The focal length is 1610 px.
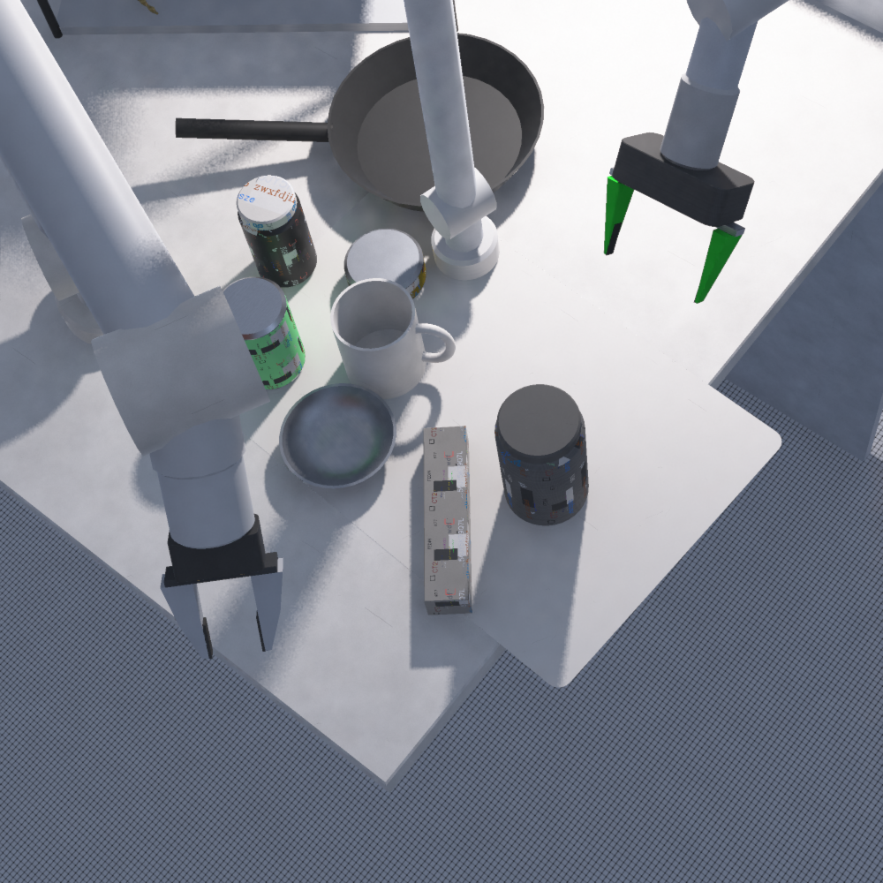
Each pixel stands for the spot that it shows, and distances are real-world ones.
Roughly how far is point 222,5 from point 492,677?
3.670 ft

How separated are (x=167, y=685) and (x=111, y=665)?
0.334 feet

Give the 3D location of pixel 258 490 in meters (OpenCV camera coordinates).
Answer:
(-0.185, 0.050, 1.625)

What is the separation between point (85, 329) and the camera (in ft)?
5.57

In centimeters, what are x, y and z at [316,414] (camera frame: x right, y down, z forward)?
(-12.8, -2.8, 164.7)

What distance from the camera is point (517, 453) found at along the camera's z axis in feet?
4.75

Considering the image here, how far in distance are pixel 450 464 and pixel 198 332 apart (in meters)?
0.49

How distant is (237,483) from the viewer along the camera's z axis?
3.918 feet

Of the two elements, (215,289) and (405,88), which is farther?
(405,88)

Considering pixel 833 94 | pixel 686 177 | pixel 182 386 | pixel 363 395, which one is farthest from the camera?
pixel 833 94

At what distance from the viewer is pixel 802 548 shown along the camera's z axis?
8.351 ft

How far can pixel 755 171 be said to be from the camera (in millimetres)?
1738

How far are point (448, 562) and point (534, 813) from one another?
3.234 feet

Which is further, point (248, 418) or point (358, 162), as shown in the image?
point (358, 162)

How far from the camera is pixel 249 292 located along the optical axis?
160.3cm

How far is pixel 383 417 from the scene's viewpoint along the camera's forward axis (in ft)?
5.34

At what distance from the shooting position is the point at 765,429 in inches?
62.77
